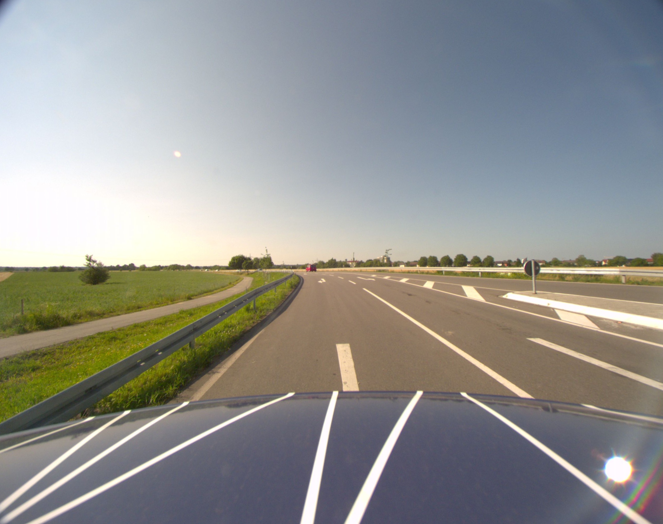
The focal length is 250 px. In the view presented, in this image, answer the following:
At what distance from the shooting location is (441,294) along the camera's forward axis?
37.3ft

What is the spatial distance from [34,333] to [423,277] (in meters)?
23.3

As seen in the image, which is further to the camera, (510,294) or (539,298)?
(510,294)

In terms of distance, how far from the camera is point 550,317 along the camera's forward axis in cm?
665

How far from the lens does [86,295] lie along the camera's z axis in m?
25.4

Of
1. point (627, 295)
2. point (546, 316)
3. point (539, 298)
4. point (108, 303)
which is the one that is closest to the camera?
point (546, 316)

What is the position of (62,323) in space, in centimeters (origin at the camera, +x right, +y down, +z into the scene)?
(-1196, 272, 1129)

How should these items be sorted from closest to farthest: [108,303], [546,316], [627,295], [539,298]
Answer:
[546,316]
[539,298]
[627,295]
[108,303]

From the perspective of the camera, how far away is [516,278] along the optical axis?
16.6 m

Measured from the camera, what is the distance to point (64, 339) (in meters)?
8.96

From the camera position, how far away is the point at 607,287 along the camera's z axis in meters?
11.7

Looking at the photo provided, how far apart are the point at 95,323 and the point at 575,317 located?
19.2 m

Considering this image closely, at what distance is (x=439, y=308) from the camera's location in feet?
27.5

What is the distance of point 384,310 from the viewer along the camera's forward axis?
848 cm

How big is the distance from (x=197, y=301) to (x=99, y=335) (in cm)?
1365

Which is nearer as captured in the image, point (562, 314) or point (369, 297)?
point (562, 314)

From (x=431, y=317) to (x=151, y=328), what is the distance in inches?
434

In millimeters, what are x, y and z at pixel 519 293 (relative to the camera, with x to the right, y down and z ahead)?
(8334, 1400, 10824)

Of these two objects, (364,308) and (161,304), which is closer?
(364,308)

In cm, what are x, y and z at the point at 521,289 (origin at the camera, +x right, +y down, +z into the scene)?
(936, 136, 1199)

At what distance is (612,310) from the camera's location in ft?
21.2

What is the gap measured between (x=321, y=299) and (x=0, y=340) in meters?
11.6

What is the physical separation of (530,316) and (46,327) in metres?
17.9
